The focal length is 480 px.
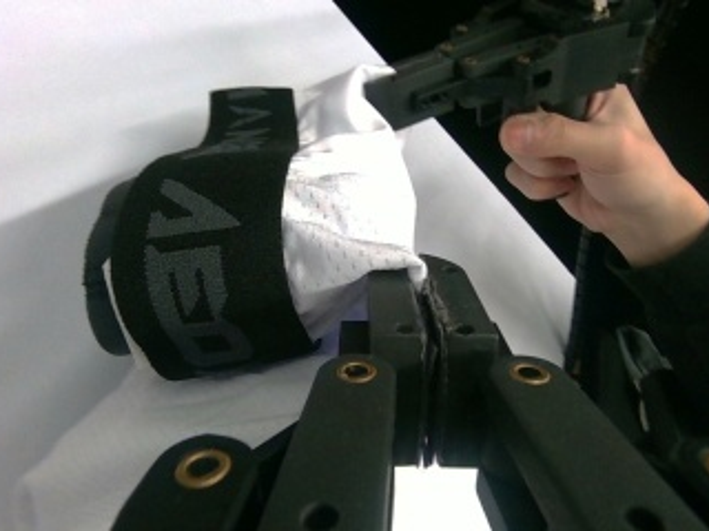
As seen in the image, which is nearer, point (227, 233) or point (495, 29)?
point (227, 233)

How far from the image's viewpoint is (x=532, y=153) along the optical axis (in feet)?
0.824

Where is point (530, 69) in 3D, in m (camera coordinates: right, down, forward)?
(0.077, -0.086, 0.208)

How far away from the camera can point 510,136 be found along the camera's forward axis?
247mm

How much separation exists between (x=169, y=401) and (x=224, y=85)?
0.197 metres

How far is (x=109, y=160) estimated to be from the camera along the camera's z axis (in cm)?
21.4

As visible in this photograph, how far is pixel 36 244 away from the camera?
0.584ft

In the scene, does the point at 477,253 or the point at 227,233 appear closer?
the point at 227,233

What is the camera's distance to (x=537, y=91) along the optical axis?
8.51 inches

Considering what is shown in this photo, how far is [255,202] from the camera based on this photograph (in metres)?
0.107

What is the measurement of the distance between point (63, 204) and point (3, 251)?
3.0 cm

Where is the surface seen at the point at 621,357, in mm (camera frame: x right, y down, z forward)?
(218, 75, 384)

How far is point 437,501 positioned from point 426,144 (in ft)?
0.930

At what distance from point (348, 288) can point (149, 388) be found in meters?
0.099

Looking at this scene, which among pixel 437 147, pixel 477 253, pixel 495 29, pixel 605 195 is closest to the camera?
pixel 495 29

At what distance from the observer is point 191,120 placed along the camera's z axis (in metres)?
0.257

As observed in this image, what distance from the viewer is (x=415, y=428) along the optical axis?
0.266ft

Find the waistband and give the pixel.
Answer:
[200, 275]
